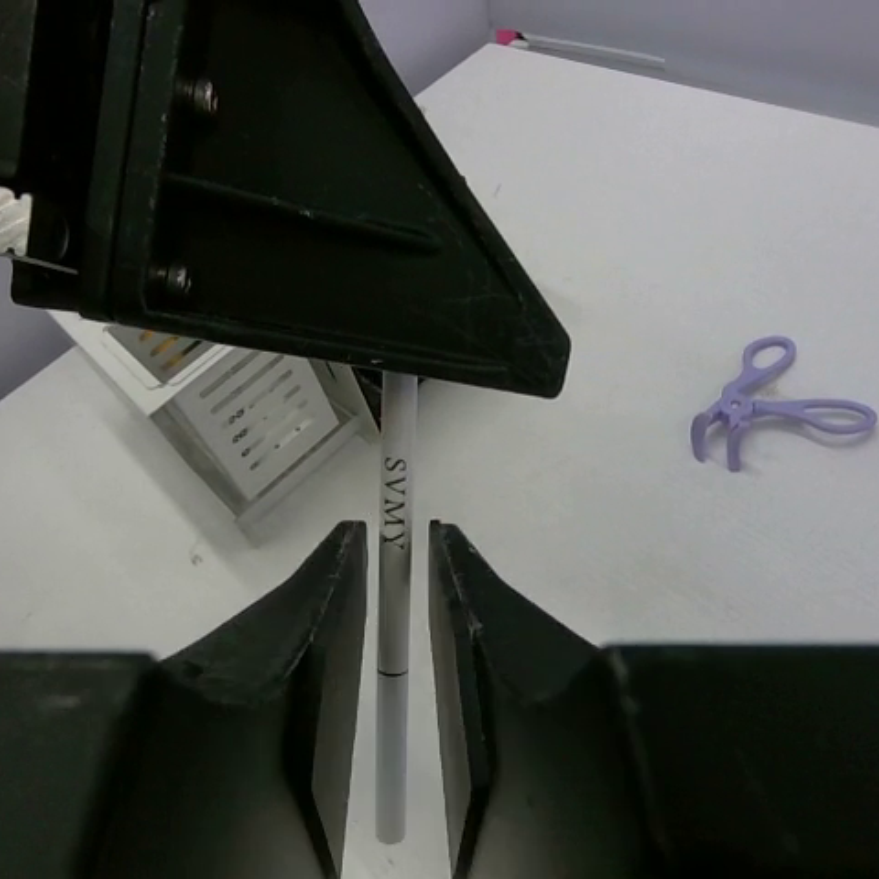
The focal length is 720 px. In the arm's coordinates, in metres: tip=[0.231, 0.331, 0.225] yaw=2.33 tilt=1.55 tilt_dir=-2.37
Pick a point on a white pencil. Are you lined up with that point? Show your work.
White pencil: at (392, 495)
Spot straight below the gripper: (395, 537)
Offset right in the image ≈ 0.001 m
Offset up in the image ≈ 0.008 m
Image right, in the arm's axes = (cos(yaw), sin(yaw)) = (cos(2.33), sin(2.33)) = (-0.688, 0.725)
Image up, in the arm's axes = (-sin(yaw), cos(yaw)) = (-0.725, -0.688)
Move = offset right × image right + offset up × image up = 0.001 × (-0.688, 0.725) + 0.008 × (-0.725, -0.688) = (-0.006, -0.005) m
New position = tip + move = (0.231, 0.331) + (-0.006, -0.005) = (0.225, 0.326) m
Distance to move = √((-0.006)² + (-0.005)²) = 0.008 m
Lined up (within 0.02 m)? 0.008 < 0.02, so yes
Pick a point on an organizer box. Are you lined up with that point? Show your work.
Organizer box: at (255, 412)
Spot straight below the gripper: (395, 537)
Offset right in the image ≈ -0.123 m
Offset up in the image ≈ 0.183 m
Image right, in the arm's axes = (cos(yaw), sin(yaw)) = (cos(2.33), sin(2.33)) = (-0.688, 0.725)
Image up, in the arm's axes = (-sin(yaw), cos(yaw)) = (-0.725, -0.688)
Move = offset right × image right + offset up × image up = -0.123 × (-0.688, 0.725) + 0.183 × (-0.725, -0.688) = (-0.048, -0.215) m
New position = tip + move = (0.231, 0.331) + (-0.048, -0.215) = (0.183, 0.116) m
Distance to move = √((-0.048)² + (-0.215)²) = 0.220 m
Lined up (within 0.02 m)? 0.220 ≥ 0.02, so no
